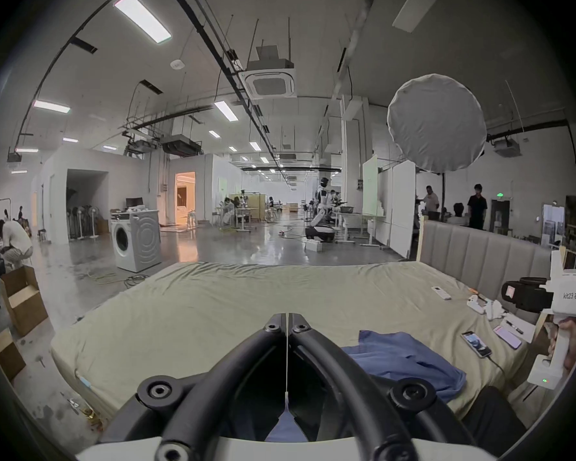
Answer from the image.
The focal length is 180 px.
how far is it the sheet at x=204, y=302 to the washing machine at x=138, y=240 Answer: 2.07 metres.
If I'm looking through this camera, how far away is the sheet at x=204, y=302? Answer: 0.73 metres.
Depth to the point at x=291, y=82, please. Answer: 2.76 metres.
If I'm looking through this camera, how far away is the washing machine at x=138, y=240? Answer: 1.95 metres.
